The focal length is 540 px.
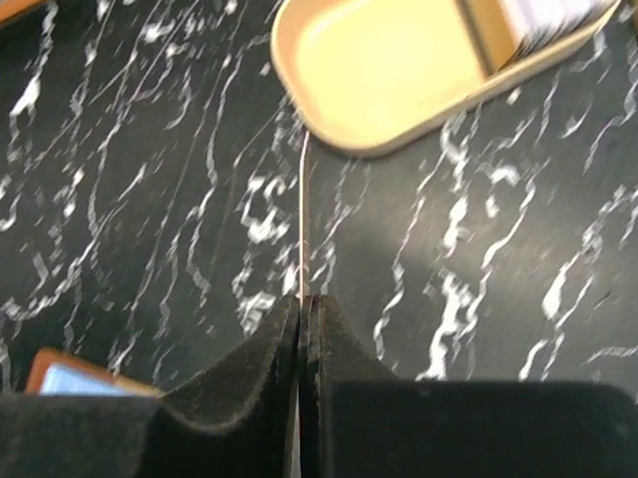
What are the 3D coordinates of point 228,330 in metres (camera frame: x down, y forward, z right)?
(0.059, 0.345, -0.058)

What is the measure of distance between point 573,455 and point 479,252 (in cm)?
30.0

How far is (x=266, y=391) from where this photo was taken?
3.16 inches

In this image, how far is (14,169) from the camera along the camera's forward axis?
374 millimetres

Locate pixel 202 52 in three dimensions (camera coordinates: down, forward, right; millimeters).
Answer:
(-122, 353, -76)

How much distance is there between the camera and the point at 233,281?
34.5 cm

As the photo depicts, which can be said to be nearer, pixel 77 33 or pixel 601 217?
pixel 601 217

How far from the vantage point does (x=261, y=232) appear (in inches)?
13.50

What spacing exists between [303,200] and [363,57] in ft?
0.31

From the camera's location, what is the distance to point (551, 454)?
0.102 ft

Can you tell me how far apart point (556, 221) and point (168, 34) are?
275 mm

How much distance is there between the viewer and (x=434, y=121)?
30.4cm

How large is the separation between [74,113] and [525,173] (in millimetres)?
298

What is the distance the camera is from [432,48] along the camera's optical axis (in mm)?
322

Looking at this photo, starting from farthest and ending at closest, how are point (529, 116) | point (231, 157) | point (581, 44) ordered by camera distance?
point (231, 157)
point (529, 116)
point (581, 44)

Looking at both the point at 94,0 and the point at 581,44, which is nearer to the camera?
the point at 581,44

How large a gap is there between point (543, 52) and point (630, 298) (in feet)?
0.49

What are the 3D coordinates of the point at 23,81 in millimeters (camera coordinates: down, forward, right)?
(-110, 374, -205)

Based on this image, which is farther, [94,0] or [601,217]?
[94,0]

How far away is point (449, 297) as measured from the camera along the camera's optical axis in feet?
1.06

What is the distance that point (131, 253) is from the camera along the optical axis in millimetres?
357

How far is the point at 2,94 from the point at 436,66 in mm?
297

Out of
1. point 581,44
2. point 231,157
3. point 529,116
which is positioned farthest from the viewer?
point 231,157
